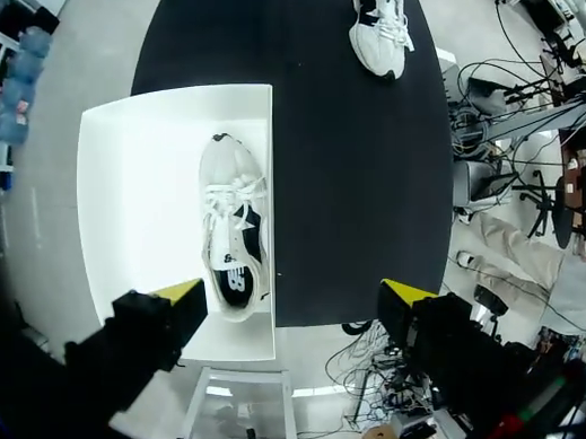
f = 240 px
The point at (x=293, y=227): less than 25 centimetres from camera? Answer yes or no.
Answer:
no
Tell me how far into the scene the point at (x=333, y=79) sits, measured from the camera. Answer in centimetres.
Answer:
39.5 centimetres from the camera.
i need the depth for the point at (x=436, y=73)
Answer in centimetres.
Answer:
40.8 centimetres.
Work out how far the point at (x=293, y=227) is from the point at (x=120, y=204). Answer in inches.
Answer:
I'd say 13.5 inches.
